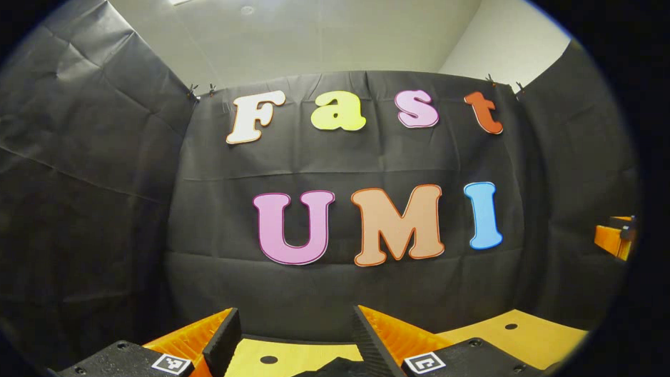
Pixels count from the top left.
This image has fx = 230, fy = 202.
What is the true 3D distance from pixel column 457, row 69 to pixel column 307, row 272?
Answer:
Around 252.7 centimeters
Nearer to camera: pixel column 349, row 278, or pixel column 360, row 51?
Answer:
Pixel column 349, row 278
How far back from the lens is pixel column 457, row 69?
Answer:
Around 182.3 centimeters
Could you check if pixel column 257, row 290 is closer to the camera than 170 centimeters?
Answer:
Yes
